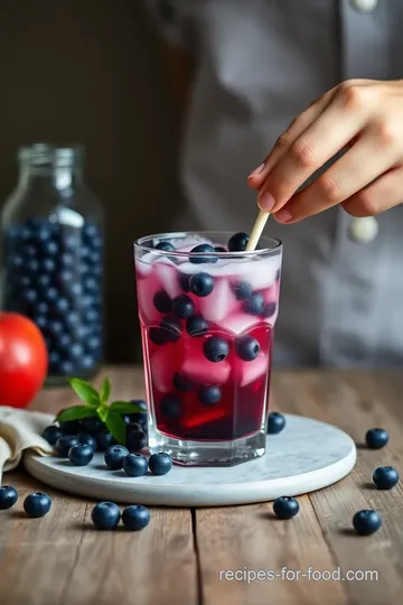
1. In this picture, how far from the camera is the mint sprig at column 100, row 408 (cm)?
Approximately 89.0 cm.
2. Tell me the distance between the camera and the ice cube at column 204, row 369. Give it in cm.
Approximately 84.0 cm.
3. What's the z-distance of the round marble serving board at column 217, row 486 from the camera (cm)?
Approximately 81.1 cm.
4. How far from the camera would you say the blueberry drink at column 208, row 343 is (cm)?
Approximately 83.1 cm.
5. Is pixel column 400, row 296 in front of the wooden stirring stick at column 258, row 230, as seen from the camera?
Nope.
